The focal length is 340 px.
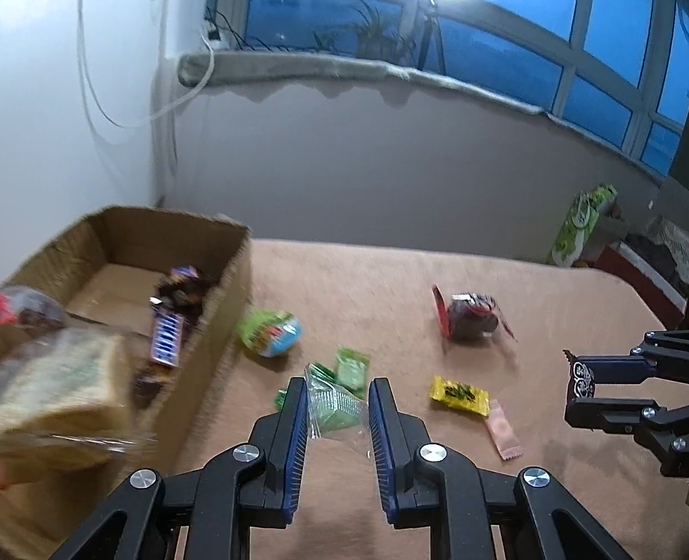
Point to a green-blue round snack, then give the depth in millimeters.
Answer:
(271,331), 230 millimeters

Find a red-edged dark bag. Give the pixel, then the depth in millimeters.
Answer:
[471,314], 263 millimeters

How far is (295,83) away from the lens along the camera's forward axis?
60.3 centimetres

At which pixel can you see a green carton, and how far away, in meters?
(582,222), 0.818 meters

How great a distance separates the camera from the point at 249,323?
24.4 centimetres

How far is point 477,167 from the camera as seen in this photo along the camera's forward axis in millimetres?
759

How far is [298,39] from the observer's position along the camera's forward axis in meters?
1.09

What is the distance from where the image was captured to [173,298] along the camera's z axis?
21.1cm

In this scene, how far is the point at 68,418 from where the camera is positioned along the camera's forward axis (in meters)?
0.09

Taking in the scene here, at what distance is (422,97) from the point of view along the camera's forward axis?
0.65 m

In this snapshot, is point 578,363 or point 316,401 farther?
point 578,363

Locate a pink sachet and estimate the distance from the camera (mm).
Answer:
[504,431], 204 mm

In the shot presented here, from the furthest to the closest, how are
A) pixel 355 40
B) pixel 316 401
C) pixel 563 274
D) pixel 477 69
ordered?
pixel 477 69, pixel 355 40, pixel 563 274, pixel 316 401

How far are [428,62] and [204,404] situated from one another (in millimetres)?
859

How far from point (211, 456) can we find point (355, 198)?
681mm

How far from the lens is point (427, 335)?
10.93 inches

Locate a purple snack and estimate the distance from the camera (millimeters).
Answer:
(168, 336), 201 millimeters

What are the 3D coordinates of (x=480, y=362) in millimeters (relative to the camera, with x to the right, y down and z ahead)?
(113, 67, 262)

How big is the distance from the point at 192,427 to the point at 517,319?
0.30 m

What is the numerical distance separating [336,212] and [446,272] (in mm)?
478

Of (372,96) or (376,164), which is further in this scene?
(376,164)

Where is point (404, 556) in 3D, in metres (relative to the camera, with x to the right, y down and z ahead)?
(0.032, 0.145, 0.135)

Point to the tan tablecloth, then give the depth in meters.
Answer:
(401,275), 0.339 meters
